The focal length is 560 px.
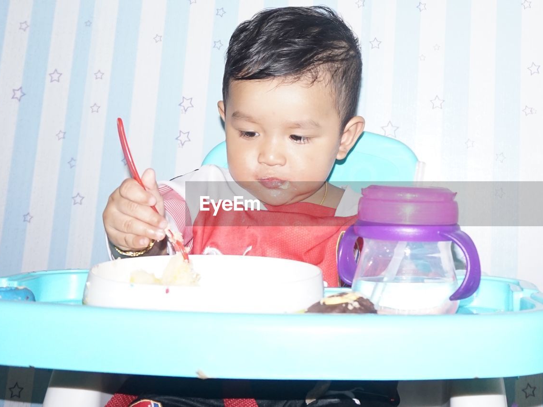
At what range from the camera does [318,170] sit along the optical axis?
0.94m

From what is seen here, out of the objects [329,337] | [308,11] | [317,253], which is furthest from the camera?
[308,11]

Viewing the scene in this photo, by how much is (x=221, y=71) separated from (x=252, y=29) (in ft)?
0.67

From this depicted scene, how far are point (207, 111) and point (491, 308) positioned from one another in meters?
0.72

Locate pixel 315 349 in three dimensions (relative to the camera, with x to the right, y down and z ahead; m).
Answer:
(0.03, 0.11, 0.41)

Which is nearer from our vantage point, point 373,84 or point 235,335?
point 235,335

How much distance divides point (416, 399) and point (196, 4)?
0.89 metres

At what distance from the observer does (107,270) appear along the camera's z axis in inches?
23.4

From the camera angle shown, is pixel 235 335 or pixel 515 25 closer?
pixel 235 335

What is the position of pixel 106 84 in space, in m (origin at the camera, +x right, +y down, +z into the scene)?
(-0.35, -0.25, 1.19)

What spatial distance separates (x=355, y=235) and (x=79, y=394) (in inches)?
14.3

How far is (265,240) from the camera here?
86cm

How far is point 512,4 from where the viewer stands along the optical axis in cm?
115

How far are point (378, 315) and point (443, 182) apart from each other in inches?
30.6

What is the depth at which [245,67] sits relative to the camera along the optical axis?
89cm

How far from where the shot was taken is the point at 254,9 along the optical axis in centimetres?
117

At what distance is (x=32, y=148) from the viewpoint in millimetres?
1197

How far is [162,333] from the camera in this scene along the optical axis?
1.37 feet

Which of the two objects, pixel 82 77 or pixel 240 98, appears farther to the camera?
pixel 82 77

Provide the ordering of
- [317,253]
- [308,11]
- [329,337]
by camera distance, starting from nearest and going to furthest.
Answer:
[329,337] < [317,253] < [308,11]

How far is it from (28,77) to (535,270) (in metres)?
1.13

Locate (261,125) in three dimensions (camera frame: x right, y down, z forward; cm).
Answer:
(-2, -12, 87)

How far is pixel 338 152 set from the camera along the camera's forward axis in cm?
101
